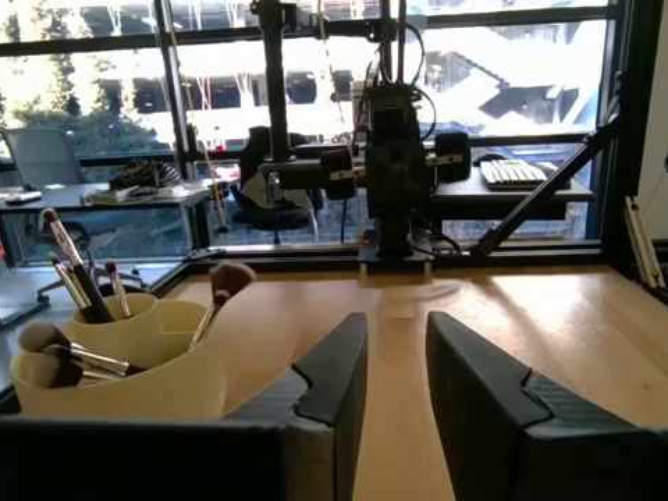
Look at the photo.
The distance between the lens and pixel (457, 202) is 38.0 inches.
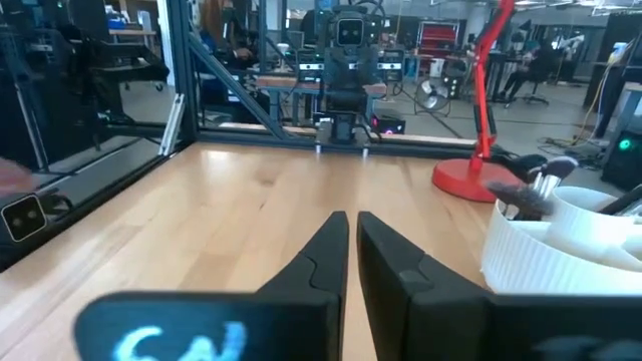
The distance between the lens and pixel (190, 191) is 21.0 inches.
